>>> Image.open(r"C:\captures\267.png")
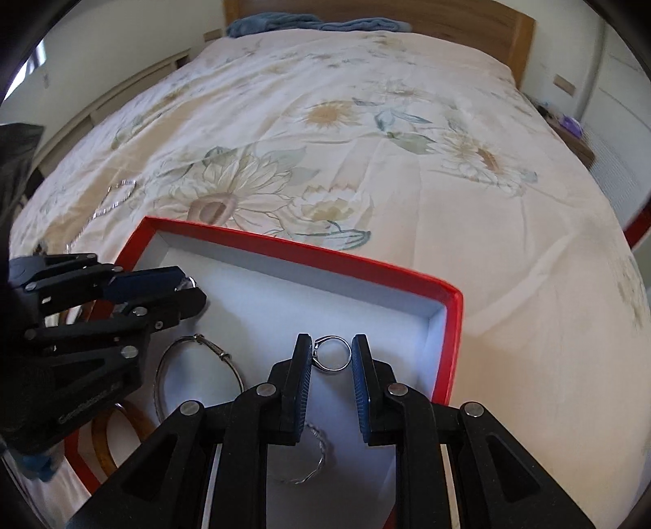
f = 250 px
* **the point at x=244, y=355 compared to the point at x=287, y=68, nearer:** The point at x=244, y=355.
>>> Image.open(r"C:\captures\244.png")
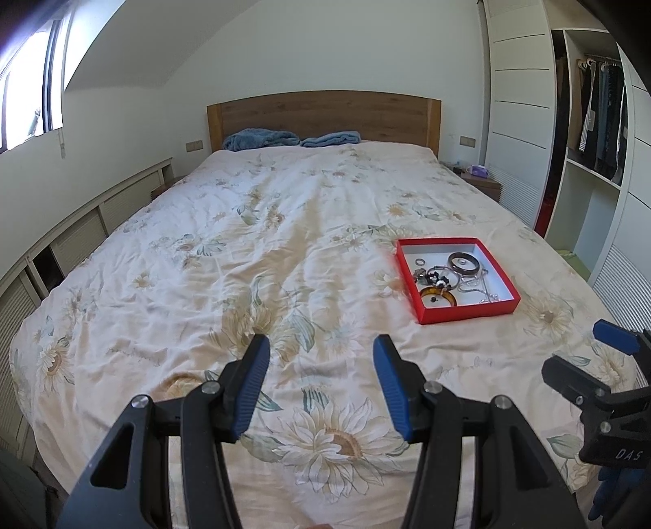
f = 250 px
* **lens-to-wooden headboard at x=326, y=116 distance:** 161.1 centimetres.
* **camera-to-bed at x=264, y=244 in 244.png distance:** 54.2 centimetres.
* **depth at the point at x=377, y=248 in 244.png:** 53.0 centimetres.
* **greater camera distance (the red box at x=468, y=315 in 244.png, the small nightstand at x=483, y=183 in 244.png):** The small nightstand.
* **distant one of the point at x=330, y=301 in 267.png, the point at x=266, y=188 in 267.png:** The point at x=266, y=188 in 267.png.
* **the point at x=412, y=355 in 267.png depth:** 12.3 centimetres.
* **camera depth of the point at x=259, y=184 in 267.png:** 19.4 centimetres.
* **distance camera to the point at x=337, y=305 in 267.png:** 13.9 centimetres.
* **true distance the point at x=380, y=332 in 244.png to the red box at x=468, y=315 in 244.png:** 15.7 centimetres.
